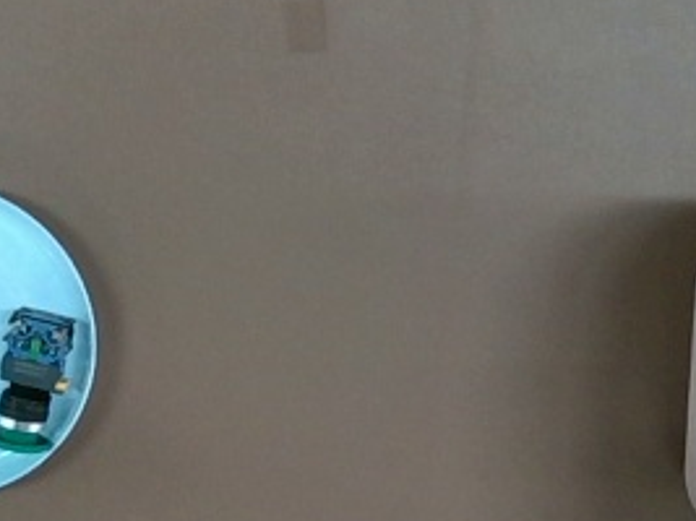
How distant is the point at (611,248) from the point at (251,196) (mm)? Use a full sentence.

In the real scene, the point at (251,196) and the point at (611,248) are separated by 209 millimeters, point to point.

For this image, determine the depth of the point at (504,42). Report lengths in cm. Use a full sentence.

In camera coordinates, the point at (504,42) has a depth of 57.9 centimeters.

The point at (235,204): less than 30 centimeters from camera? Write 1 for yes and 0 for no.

0

